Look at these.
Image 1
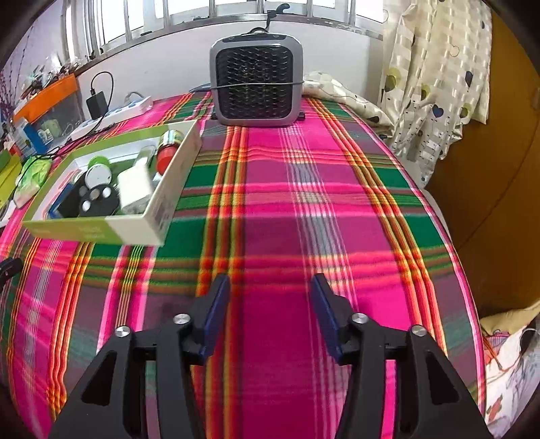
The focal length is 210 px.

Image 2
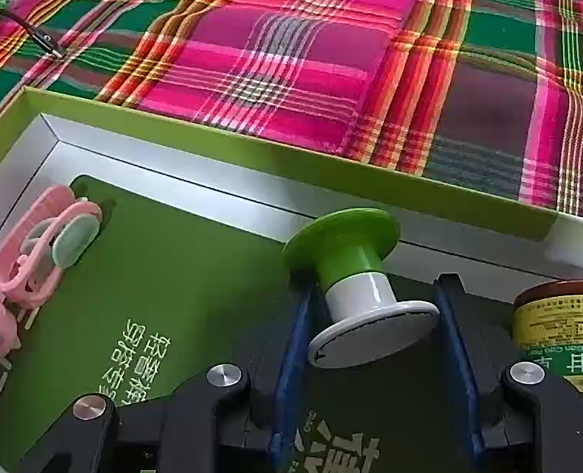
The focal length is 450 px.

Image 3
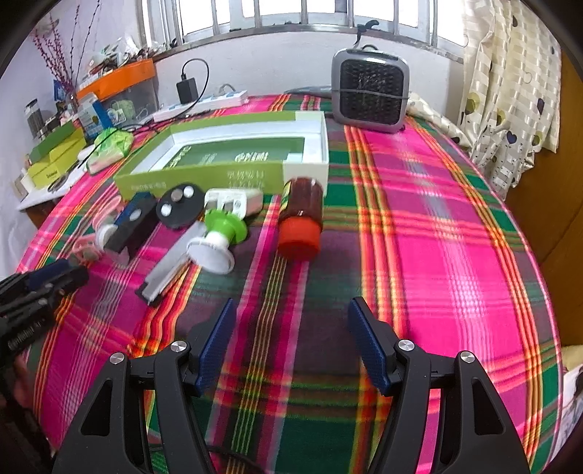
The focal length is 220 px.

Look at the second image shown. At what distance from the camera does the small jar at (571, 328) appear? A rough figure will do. 9 centimetres
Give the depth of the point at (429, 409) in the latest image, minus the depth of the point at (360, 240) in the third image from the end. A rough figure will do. -6 centimetres
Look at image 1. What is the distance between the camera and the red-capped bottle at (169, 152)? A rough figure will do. 17 centimetres
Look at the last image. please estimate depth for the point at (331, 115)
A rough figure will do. 34 centimetres
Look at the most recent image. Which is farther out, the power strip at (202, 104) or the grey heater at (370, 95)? the power strip
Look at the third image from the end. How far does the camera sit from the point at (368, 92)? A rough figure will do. 54 centimetres
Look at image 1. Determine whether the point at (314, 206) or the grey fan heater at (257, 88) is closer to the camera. the point at (314, 206)
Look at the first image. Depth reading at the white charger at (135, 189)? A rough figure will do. 15 centimetres
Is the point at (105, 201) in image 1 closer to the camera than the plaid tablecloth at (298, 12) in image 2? yes
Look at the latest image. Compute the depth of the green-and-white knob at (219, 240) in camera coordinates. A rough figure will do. 14 centimetres
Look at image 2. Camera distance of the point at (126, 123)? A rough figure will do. 15 centimetres
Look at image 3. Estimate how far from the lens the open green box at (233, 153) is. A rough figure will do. 26 centimetres
